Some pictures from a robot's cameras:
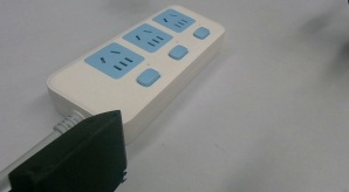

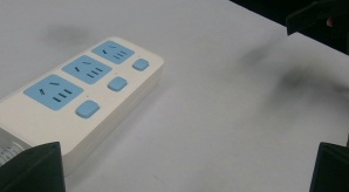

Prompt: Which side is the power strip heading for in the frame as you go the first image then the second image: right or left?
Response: left

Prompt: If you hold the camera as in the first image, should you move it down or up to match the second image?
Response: up

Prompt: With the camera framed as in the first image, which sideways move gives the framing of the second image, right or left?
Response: right

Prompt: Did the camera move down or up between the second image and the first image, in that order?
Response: down

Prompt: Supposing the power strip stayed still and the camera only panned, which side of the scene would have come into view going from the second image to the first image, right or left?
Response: left

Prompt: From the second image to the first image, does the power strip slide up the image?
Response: yes

